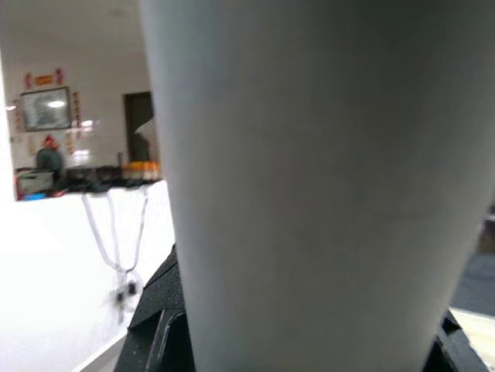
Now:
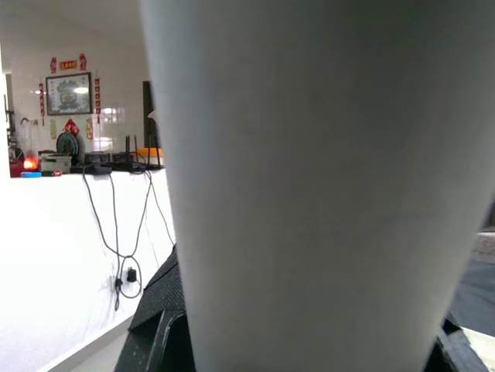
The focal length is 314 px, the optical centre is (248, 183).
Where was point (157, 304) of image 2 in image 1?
on the gripper
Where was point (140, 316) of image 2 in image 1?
on the gripper
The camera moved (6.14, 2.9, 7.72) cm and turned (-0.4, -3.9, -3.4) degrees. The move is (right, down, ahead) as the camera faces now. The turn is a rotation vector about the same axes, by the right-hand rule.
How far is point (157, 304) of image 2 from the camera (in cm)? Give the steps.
Match in image 1: it moves with the camera, so can't triangulate
Depth ≈ 7.3 cm
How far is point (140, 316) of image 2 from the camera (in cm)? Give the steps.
Match in image 1: it moves with the camera, so can't triangulate
Depth ≈ 7.3 cm
